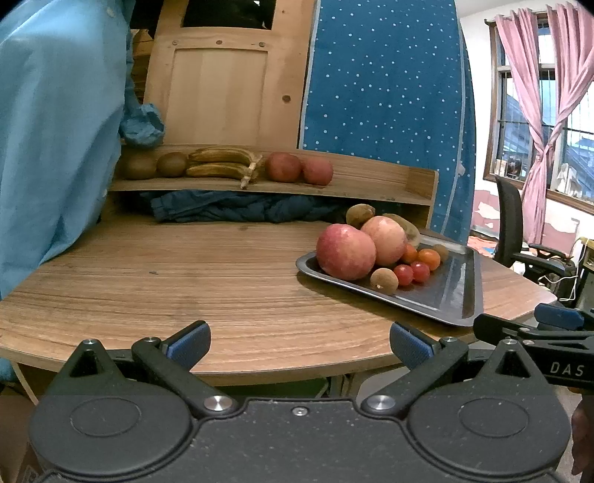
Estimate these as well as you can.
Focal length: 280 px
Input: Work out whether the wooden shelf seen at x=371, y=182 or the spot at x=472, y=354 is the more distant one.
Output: Probably the wooden shelf seen at x=371, y=182.
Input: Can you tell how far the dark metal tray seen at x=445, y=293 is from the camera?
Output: Close to 283 mm.
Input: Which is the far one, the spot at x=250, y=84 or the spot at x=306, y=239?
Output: The spot at x=250, y=84 is the more distant one.
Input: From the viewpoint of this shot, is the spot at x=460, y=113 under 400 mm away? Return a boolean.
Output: False
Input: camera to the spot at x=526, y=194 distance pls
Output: I'd estimate 1876 mm.
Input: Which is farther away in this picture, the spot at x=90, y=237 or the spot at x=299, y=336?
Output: The spot at x=90, y=237.
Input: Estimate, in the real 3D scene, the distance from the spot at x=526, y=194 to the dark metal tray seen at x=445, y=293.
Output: That's roughly 2568 mm.
